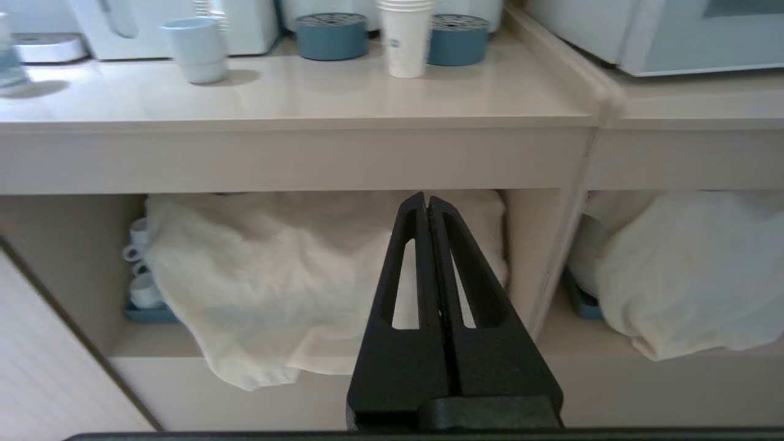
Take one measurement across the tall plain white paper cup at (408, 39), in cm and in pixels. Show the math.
Physical span ≈ 6.2 cm
Endpoints: (383, 39), (429, 39)
Span in the image = 429 - 383 = 46 px
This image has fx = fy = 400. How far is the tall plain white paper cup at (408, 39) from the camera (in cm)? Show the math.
Depth = focal length × physical span / span in the image = 400 × 6.2 / 46 = 53.9 cm
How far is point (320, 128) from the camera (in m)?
0.471
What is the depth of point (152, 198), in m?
0.834
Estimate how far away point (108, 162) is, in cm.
50.0
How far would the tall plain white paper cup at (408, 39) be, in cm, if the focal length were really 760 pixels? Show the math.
Depth = focal length × physical span / span in the image = 760 × 6.2 / 46 = 102.4 cm
